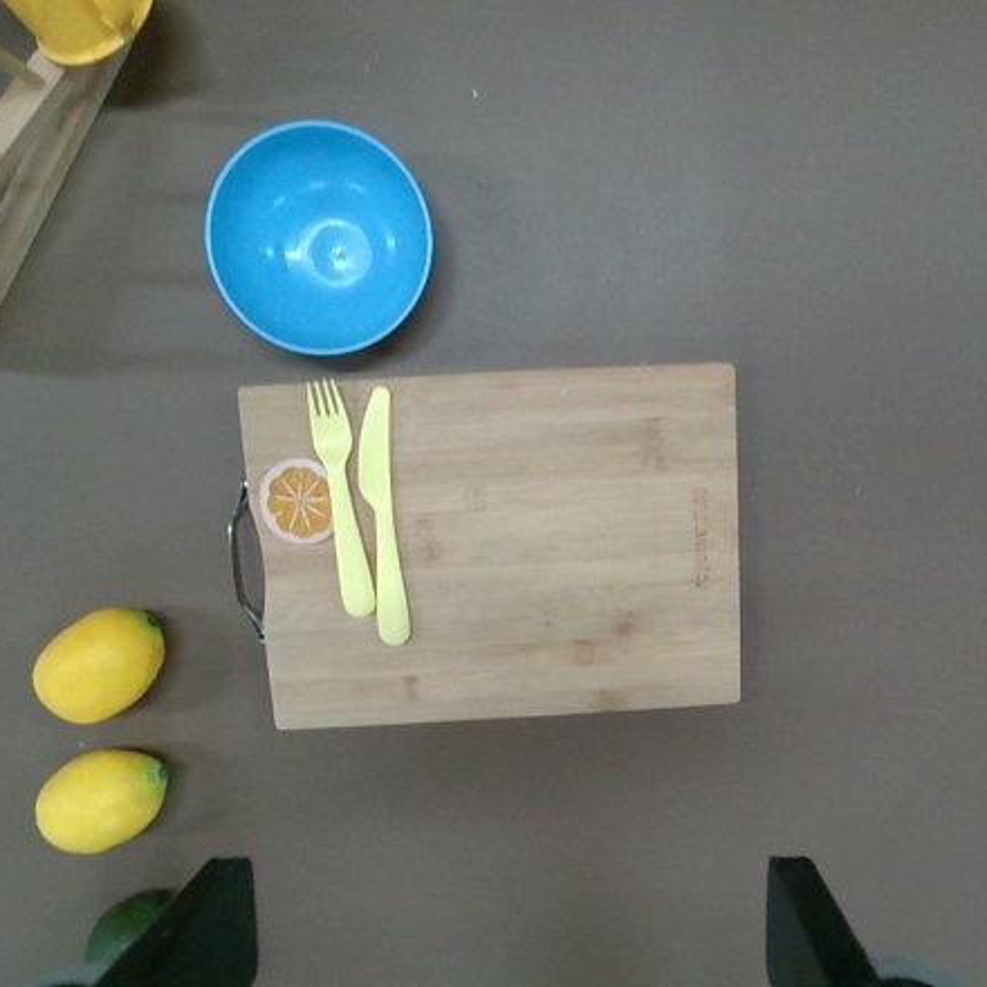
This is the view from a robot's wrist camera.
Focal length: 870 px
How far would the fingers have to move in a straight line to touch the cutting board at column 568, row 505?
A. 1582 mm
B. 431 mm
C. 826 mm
B
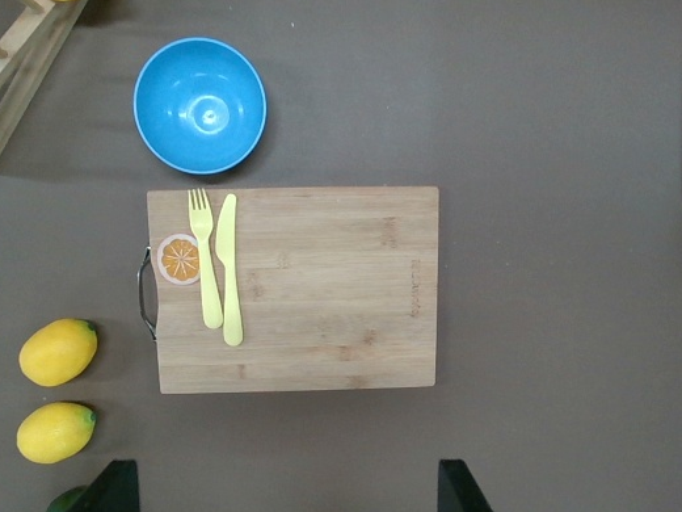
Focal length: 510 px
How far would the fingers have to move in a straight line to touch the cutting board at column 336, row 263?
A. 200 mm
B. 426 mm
B
